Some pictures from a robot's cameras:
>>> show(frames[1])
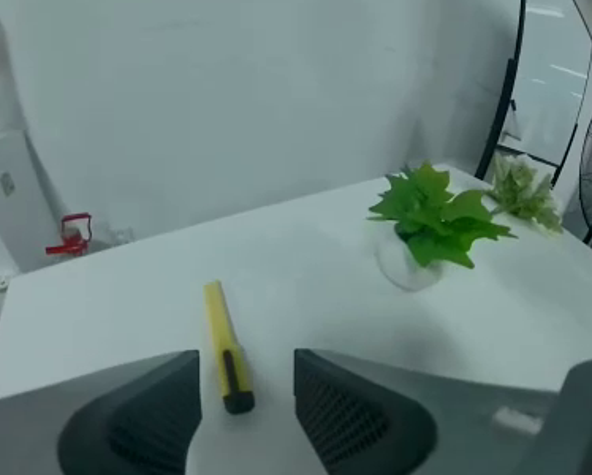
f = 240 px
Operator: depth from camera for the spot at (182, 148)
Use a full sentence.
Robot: The spot at (182, 148) lies at roughly 66.6 cm from the camera.
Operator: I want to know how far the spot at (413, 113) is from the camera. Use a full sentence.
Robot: Measured from the camera, the spot at (413, 113) is 91.5 cm away.
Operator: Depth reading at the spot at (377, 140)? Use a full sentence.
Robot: The distance from the camera to the spot at (377, 140) is 92.8 cm.
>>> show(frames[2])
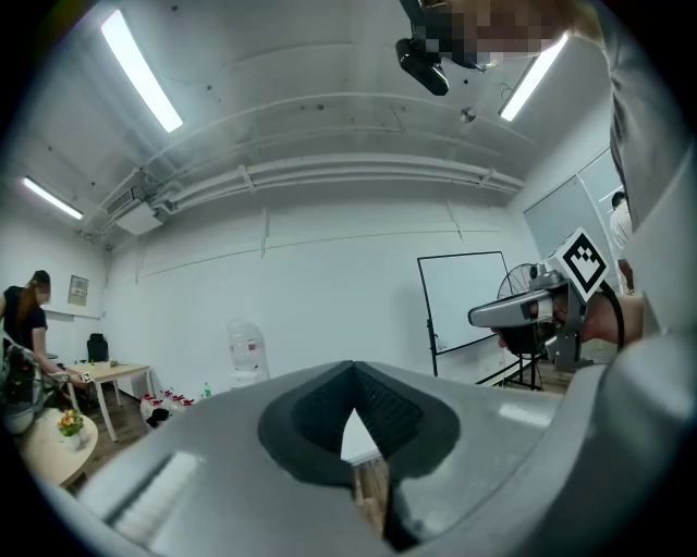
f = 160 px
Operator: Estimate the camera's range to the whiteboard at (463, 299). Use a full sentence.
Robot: The camera sees the whiteboard at (463, 299) at a depth of 133.0 cm.
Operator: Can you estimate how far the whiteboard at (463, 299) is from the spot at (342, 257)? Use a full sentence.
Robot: The segment joining the spot at (342, 257) and the whiteboard at (463, 299) has a length of 125.1 cm.
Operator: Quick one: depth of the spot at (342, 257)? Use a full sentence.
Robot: The estimated depth of the spot at (342, 257) from the camera is 170.1 cm.
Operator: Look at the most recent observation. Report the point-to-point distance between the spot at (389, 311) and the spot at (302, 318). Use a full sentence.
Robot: Measured in 3D, the distance from the spot at (389, 311) to the spot at (302, 318) is 86.1 cm.
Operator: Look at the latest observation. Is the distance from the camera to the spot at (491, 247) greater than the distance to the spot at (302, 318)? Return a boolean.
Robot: True
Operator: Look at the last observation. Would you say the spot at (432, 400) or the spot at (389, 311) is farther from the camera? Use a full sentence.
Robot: Between the spot at (432, 400) and the spot at (389, 311), the greater distance from the camera belongs to the spot at (389, 311).
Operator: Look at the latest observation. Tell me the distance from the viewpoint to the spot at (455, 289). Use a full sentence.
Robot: The camera sees the spot at (455, 289) at a depth of 134.9 cm.
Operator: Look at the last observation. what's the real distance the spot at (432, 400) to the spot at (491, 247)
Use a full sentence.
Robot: The real-world distance between the spot at (432, 400) and the spot at (491, 247) is approximately 265.4 cm.
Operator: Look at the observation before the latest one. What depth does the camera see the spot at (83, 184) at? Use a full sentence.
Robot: Measured from the camera, the spot at (83, 184) is 58.1 cm away.
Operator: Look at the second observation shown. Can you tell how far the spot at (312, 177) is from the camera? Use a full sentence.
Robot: From where the picture was taken, the spot at (312, 177) is about 152.2 cm away.
